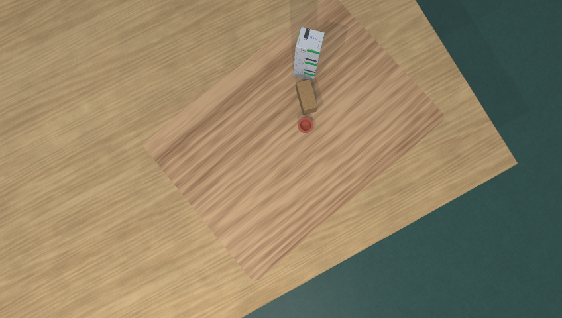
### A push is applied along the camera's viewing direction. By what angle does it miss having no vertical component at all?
81°

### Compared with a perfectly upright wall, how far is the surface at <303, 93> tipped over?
89°

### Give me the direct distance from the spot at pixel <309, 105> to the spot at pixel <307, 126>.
51 millimetres

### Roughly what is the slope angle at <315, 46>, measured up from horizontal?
0°

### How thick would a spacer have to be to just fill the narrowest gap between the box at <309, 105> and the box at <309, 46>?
12 millimetres

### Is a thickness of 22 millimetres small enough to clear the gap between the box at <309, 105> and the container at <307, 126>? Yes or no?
no

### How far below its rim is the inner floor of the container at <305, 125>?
13 millimetres

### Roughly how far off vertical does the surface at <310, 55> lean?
0°

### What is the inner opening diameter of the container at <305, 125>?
24 millimetres

